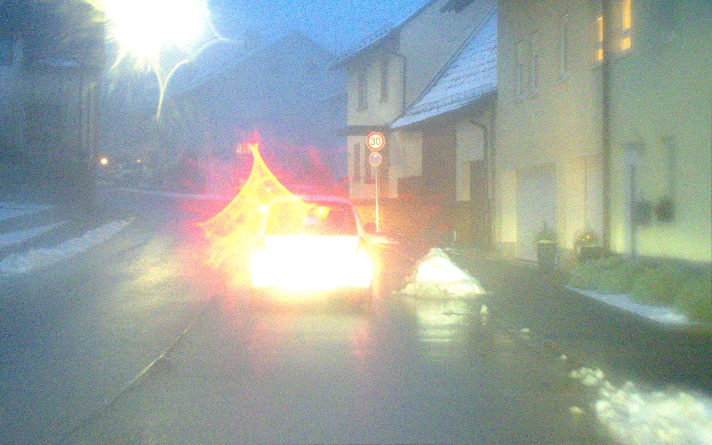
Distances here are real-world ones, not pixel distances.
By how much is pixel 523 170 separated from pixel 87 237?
1052cm

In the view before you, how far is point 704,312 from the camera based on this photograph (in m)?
13.9

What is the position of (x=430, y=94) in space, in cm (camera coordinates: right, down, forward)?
(244, -390, 4044)

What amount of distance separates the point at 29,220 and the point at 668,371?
2411cm

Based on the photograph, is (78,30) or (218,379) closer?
(218,379)

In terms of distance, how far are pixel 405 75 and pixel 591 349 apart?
29.7 metres

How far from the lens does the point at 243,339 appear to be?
1285cm

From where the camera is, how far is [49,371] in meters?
10.6

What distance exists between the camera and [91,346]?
1215 centimetres

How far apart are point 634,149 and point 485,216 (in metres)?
12.6

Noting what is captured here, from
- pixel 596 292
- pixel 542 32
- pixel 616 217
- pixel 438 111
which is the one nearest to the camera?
pixel 596 292

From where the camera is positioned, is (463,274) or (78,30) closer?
(463,274)

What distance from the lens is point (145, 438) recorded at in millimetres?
7767

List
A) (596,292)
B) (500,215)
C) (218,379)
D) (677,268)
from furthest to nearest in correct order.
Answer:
1. (500,215)
2. (596,292)
3. (677,268)
4. (218,379)

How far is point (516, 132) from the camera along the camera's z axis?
29.2 m

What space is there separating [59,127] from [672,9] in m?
34.4

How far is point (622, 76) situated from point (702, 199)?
13.6 feet

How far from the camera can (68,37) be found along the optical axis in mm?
50248

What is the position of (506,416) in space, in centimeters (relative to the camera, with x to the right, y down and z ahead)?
(105, 135, 872)

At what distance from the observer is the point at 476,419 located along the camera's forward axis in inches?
336

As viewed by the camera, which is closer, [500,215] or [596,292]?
[596,292]

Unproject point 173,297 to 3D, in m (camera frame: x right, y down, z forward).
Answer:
(-2.52, 1.11, 17.78)

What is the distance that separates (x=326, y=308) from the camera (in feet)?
50.8
